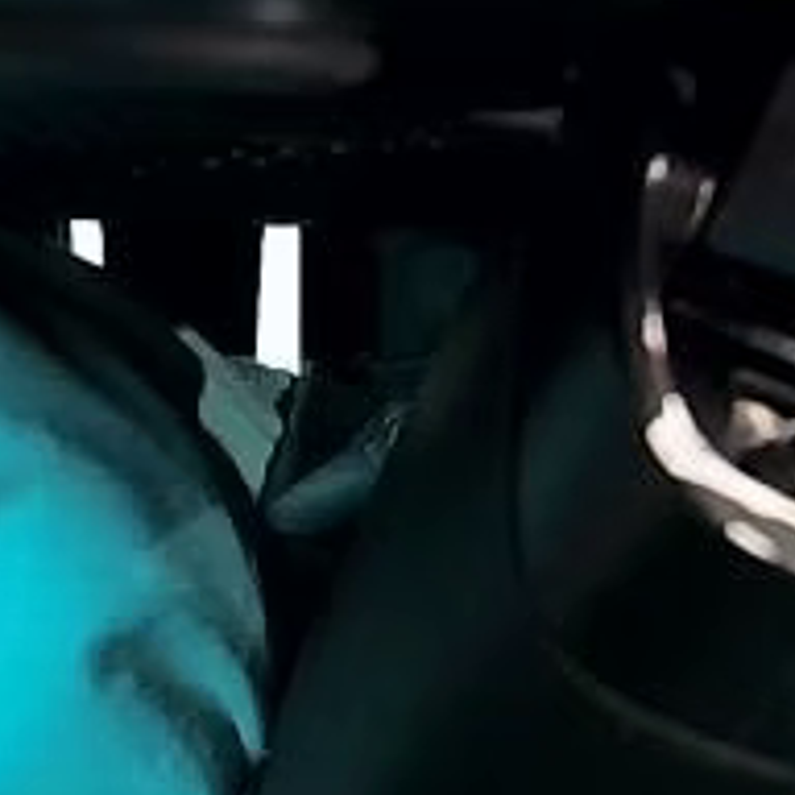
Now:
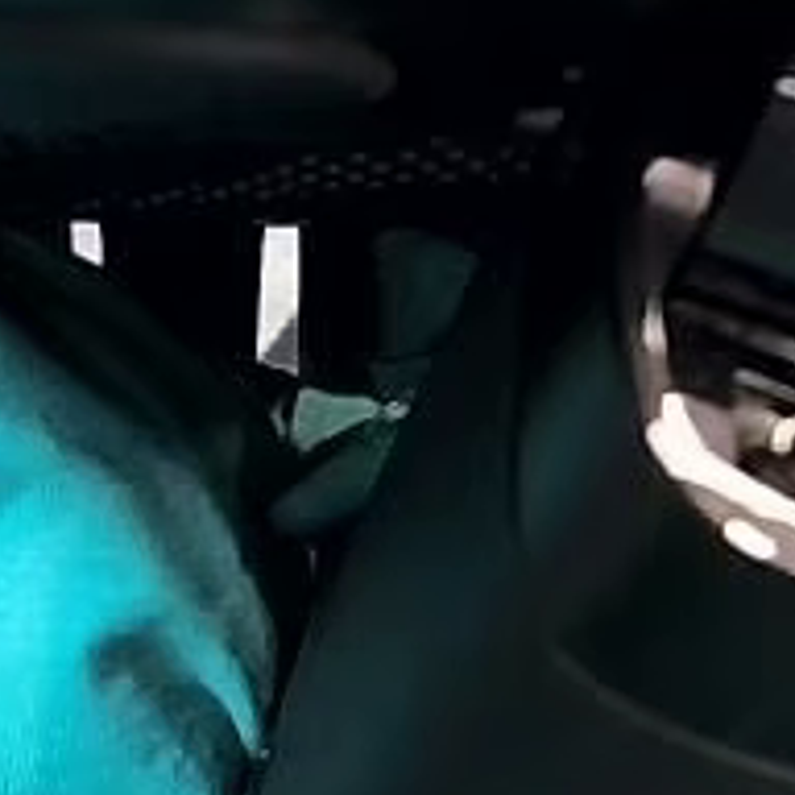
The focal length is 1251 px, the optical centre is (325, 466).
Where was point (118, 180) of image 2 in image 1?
on the gripper
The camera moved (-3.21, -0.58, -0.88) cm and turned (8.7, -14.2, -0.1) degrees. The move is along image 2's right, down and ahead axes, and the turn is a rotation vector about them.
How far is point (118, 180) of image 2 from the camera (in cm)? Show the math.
Match in image 1: it moves with the camera, so can't triangulate
Estimated depth ≈ 7.9 cm
